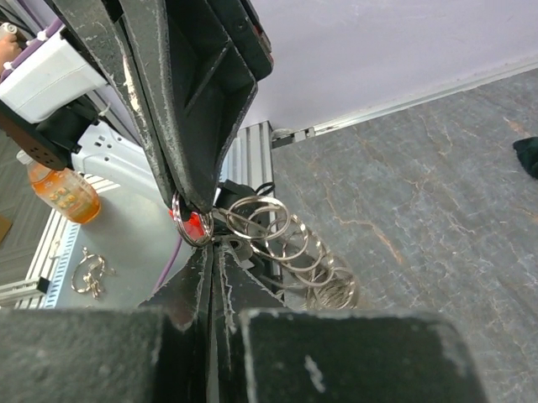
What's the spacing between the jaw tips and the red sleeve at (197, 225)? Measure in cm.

Distance is 2.3 centimeters.

